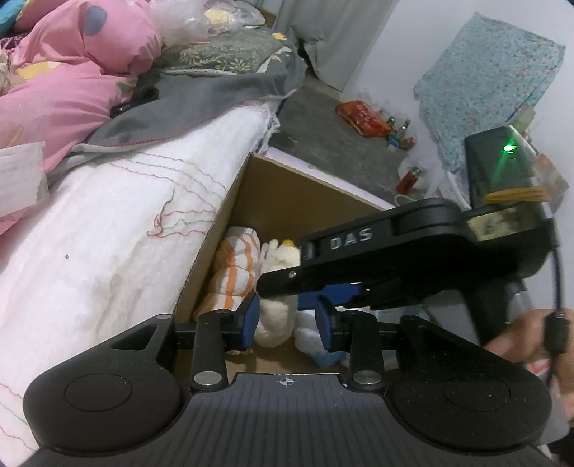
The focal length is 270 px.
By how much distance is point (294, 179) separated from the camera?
0.751 feet

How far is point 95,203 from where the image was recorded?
187mm

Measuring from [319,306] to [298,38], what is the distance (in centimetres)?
304.1

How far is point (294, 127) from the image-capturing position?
1527mm

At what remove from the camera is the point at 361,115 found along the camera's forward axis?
6.006 ft

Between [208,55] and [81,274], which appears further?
[208,55]

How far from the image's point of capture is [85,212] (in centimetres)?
17.6

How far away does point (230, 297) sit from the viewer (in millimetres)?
205

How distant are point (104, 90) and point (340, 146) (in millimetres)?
1498

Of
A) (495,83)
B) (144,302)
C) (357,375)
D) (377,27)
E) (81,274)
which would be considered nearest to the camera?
(357,375)

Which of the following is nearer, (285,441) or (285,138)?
(285,441)

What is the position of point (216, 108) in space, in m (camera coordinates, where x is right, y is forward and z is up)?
(-0.093, 0.318, 0.171)

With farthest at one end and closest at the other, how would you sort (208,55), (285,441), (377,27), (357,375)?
(377,27) → (208,55) → (357,375) → (285,441)

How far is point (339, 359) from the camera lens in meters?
0.233

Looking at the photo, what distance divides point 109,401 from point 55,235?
0.183m

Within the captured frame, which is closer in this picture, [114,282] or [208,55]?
[114,282]

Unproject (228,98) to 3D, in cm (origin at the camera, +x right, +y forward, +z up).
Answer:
(-8.4, 34.6, 20.1)

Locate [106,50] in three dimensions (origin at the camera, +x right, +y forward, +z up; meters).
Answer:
(-0.272, 0.261, 0.283)

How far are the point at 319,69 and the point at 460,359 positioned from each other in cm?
292.0

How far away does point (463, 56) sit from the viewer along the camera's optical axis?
4.472ft

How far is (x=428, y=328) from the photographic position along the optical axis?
84 millimetres

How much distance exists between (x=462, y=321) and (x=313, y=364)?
0.528 ft

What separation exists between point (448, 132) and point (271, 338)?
73.64 inches
